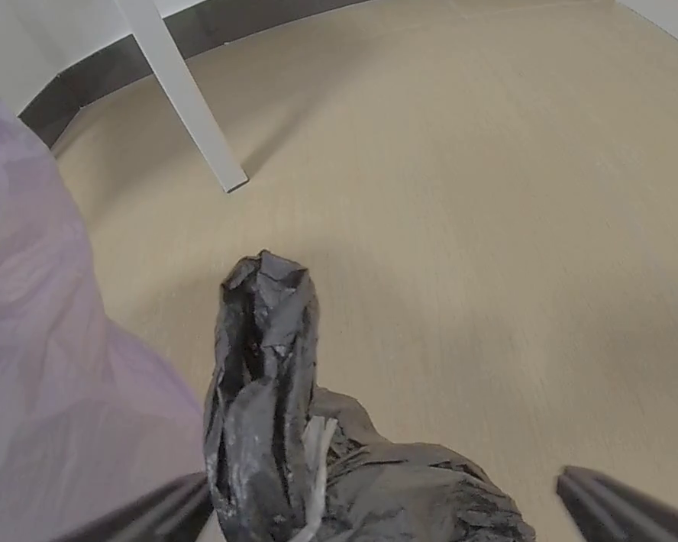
Q: How much larger is the depth of the spot at [581, 159] than that of the spot at [437, 303]?
A: About 4.0 cm.
Q: How far into the scene is the spot at [629, 195], counting from the camera?
A: About 25.3 cm.
Q: How far back from the lens is the spot at [476, 134]?
A: About 33.9 cm.
Q: Could you tell me how far apart the spot at [581, 159] and the spot at [673, 288] really are?
A: About 13.8 cm.
